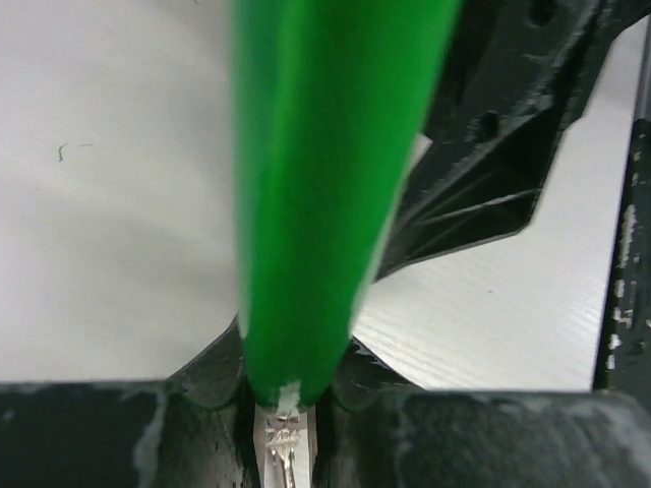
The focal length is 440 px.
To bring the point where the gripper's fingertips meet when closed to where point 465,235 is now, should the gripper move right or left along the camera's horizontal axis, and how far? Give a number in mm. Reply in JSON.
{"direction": "right", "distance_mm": 69}

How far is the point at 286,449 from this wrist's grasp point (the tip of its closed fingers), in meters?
0.086

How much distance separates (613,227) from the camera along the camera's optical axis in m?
0.285

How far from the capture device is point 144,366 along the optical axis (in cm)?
19.3

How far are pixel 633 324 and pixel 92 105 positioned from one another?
329 mm

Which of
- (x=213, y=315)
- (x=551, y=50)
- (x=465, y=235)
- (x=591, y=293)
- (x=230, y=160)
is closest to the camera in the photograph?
(x=551, y=50)

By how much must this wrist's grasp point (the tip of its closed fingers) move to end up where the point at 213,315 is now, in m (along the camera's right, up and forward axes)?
(-0.042, -0.015, 0.060)

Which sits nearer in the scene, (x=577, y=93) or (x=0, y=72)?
(x=577, y=93)

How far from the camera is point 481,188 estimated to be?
0.545 ft

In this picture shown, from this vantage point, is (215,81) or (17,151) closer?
(17,151)

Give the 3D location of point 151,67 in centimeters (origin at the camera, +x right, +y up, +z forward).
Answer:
(-10.3, 10.4, 25.1)

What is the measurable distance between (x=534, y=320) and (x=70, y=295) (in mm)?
240

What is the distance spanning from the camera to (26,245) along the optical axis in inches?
7.85

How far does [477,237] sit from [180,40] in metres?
0.209

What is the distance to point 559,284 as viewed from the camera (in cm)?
26.1

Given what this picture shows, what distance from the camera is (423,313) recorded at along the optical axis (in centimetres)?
23.5

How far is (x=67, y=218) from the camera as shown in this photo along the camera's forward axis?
20.9 centimetres

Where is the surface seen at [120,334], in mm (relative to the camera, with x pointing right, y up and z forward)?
(-95, -42, 196)

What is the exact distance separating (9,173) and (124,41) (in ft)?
0.340

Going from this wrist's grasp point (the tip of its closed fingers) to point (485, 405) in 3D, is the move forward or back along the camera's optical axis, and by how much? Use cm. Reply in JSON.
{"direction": "back", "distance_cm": 11.3}

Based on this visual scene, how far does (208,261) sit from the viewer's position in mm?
217

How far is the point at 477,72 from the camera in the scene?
0.127 m

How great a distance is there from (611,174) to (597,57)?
0.700 ft

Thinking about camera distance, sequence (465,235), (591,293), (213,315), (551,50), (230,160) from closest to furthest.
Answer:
1. (551,50)
2. (465,235)
3. (213,315)
4. (230,160)
5. (591,293)

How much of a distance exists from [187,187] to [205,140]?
3.1 cm

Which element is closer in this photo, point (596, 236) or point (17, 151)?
point (17, 151)

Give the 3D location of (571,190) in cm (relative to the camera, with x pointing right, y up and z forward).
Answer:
(15.5, 3.4, 28.9)
